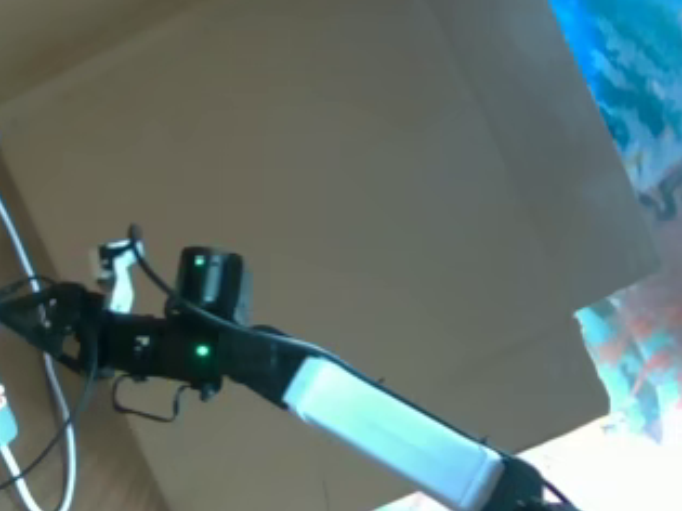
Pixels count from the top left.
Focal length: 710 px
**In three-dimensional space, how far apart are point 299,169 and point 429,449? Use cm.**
51.8cm

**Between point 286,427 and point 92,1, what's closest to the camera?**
point 92,1

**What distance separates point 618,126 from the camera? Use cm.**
270.7cm

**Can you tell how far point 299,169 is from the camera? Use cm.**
100.3cm

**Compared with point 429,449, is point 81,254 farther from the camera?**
yes

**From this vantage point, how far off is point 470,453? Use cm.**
57.9cm

